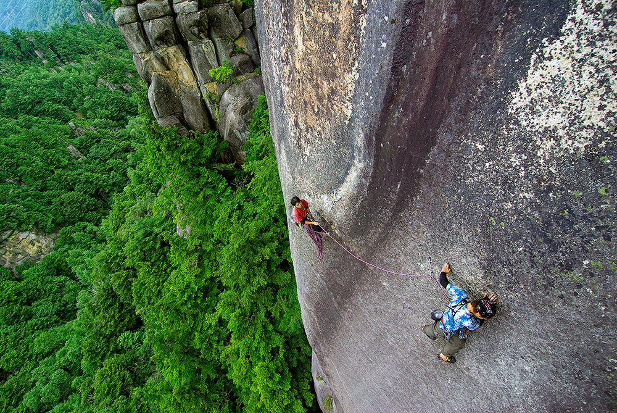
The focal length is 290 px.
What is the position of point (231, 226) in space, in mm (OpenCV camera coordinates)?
(-2086, 536, 7852)

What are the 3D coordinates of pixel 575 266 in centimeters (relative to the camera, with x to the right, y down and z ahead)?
(217, 49, 235)

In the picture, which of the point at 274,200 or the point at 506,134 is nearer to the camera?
the point at 506,134

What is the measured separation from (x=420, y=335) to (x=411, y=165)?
2192mm

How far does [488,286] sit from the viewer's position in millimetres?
2893

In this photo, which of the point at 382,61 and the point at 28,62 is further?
the point at 28,62

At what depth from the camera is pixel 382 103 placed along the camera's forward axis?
10.1 feet

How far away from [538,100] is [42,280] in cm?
3411

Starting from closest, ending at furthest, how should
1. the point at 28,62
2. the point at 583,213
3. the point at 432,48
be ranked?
the point at 583,213 → the point at 432,48 → the point at 28,62

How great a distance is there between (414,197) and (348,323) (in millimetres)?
2533

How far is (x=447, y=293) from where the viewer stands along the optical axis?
3.28 m

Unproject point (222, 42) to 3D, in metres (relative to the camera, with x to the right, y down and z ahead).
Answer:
(-2.77, -5.26, 9.30)

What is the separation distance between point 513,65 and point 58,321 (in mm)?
30391

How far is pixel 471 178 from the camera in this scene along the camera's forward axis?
2.77m

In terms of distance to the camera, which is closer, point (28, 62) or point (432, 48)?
point (432, 48)

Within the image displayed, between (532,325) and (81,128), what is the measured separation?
50157 millimetres

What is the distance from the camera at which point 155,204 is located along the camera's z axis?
29.6 ft

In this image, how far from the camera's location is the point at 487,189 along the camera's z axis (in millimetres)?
2699

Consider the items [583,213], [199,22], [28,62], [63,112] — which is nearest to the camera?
[583,213]

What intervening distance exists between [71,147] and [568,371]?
157 feet

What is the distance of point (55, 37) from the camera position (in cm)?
5784

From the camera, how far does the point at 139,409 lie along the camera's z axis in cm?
1203

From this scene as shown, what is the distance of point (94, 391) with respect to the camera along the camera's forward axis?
14.0 metres
